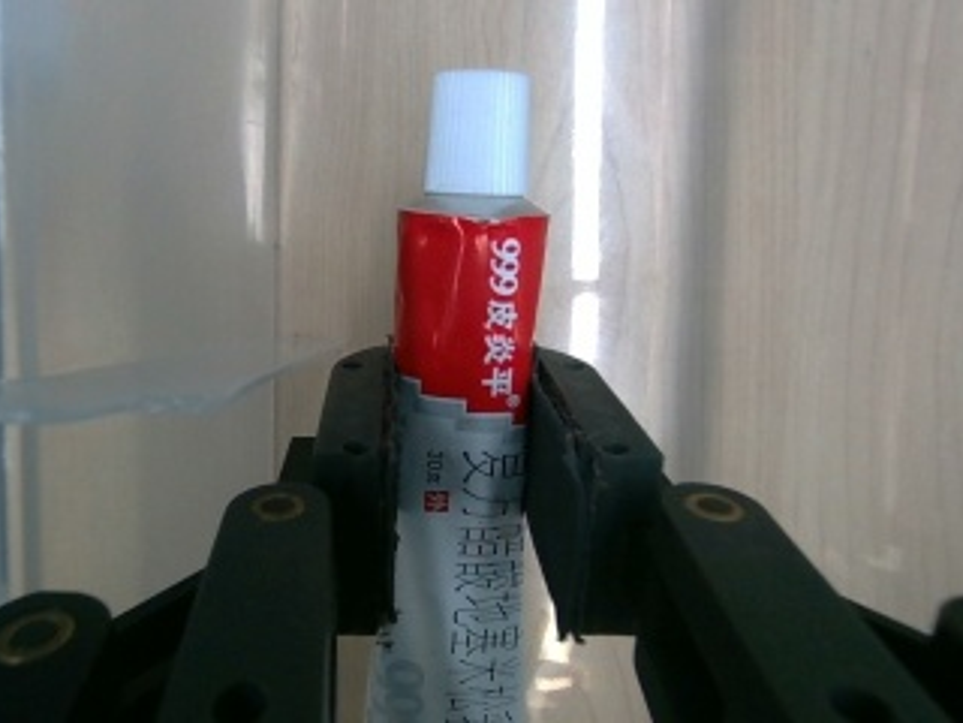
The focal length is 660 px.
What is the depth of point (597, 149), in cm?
13.9
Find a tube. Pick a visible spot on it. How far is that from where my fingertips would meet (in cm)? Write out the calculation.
Where the fingertips would meet: pixel (453, 399), depth ~ 11.2 cm
Tube: pixel (449, 667), depth ~ 9.6 cm
Forward = object depth - fingertip depth = 9.6 - 11.2 = -1.6 cm
Right of the fingertips ~ -0.2 cm
Down from the fingertips ~ 3.8 cm
Distance = sqrt(forward**2 + right**2 + down**2) = sqrt((-1.6)**2 + (-0.2)**2 + 3.8**2) = 4.1 cm
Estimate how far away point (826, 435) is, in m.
0.143
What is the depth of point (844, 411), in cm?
14.2
